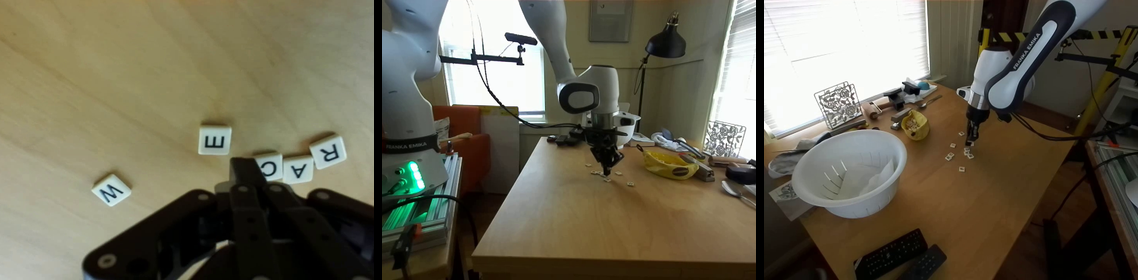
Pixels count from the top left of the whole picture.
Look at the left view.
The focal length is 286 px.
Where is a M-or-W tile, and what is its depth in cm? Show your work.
Pixel: (112, 191)
Opposite edges: (101, 180), (122, 200)
Size in the image = sqrt((122 - 101)**2 + (200 - 180)**2) = 29 px
Real size ~ 1.9 cm
Distance from the camera = focal length * real size / size in the image = 286 * 1.9 / 29 = 18.7 cm
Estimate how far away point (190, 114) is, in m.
0.16
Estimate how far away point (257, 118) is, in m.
0.17
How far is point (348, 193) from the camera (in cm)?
19.6
